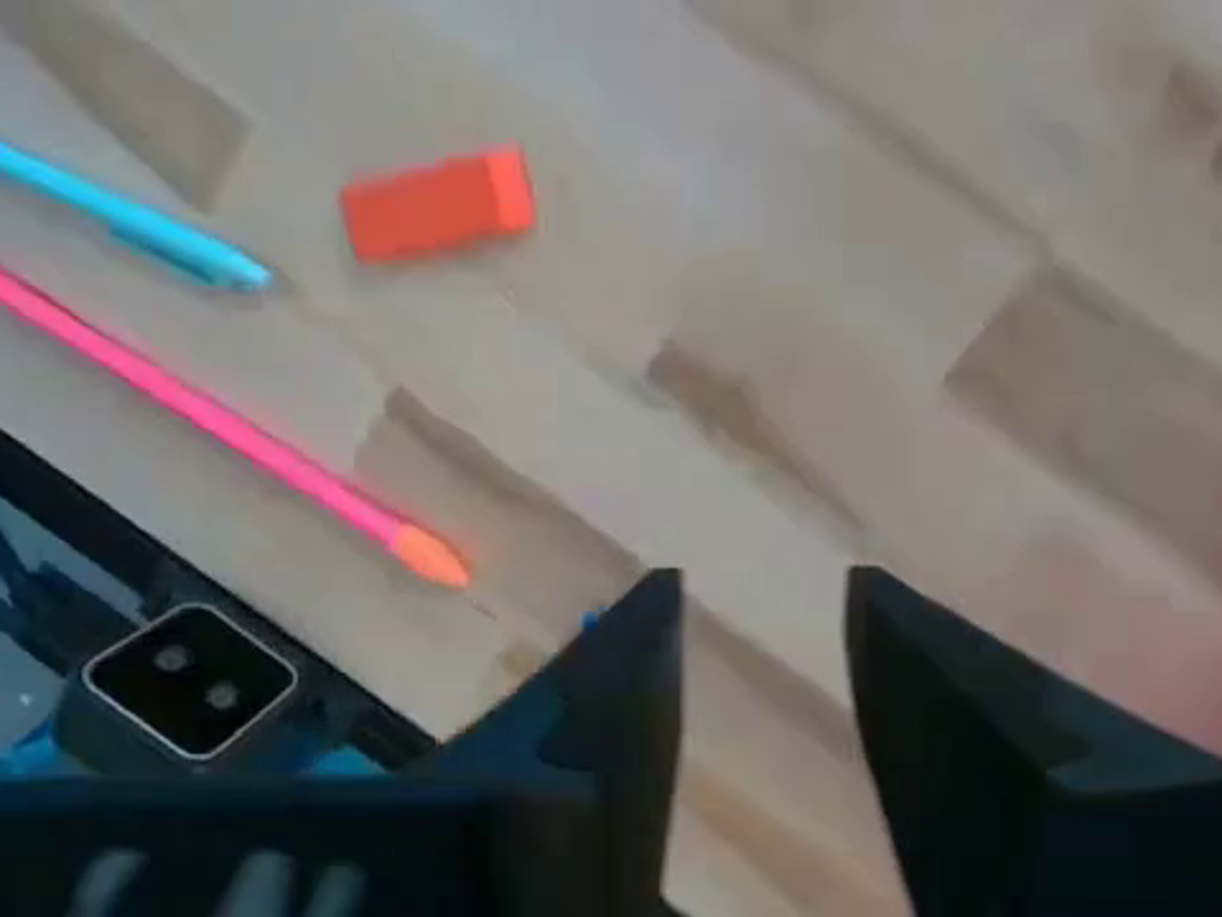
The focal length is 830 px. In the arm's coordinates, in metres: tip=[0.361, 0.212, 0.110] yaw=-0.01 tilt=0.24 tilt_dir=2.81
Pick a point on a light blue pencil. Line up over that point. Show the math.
Light blue pencil: at (70, 187)
Spot straight below the gripper: (838, 413)
Gap right in the image ~ -0.219 m
Gap up in the image ~ 0.058 m
Image right, in the arm's axes = (cos(yaw), sin(yaw)) = (cos(-0.01), sin(-0.01)) = (1.000, -0.010)
Image up, in the arm's axes = (-sin(yaw), cos(yaw)) = (0.010, 1.000)
Move = gap right * image right + gap up * image up = -0.219 * (1.000, -0.010) + 0.058 * (0.010, 1.000) = (-0.218, 0.060) m
New position = tip + move = (0.361, 0.212) + (-0.218, 0.060) = (0.143, 0.272) m
Length of the move = sqrt((-0.218)**2 + 0.060**2) = 0.226 m
Lined up to begin with (within 0.02 m)? 0.226 >= 0.02, so no
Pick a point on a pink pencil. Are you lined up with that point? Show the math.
Pink pencil: at (222, 436)
Spot straight below the gripper: (838, 413)
Gap right in the image ~ -0.180 m
Gap up in the image ~ -0.013 m
Image right, in the arm's axes = (cos(yaw), sin(yaw)) = (cos(-0.01), sin(-0.01)) = (1.000, -0.010)
Image up, in the arm's axes = (-sin(yaw), cos(yaw)) = (0.010, 1.000)
Move = gap right * image right + gap up * image up = -0.180 * (1.000, -0.010) + (-0.013) * (0.010, 1.000) = (-0.180, -0.011) m
New position = tip + move = (0.361, 0.212) + (-0.180, -0.011) = (0.181, 0.201) m
Length of the move = sqrt((-0.180)**2 + (-0.011)**2) = 0.180 m
Lined up (within 0.02 m)? 0.180 >= 0.02, so no
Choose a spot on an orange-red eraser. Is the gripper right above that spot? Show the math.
Orange-red eraser: at (439, 207)
Spot straight below the gripper: (838, 413)
Gap right in the image ~ -0.107 m
Gap up in the image ~ 0.052 m
Image right, in the arm's axes = (cos(yaw), sin(yaw)) = (cos(-0.01), sin(-0.01)) = (1.000, -0.010)
Image up, in the arm's axes = (-sin(yaw), cos(yaw)) = (0.010, 1.000)
Move = gap right * image right + gap up * image up = -0.107 * (1.000, -0.010) + 0.052 * (0.010, 1.000) = (-0.106, 0.053) m
New position = tip + move = (0.361, 0.212) + (-0.106, 0.053) = (0.255, 0.265) m
Length of the move = sqrt((-0.106)**2 + 0.053**2) = 0.119 m
Lined up (within 0.02 m)? 0.119 >= 0.02, so no
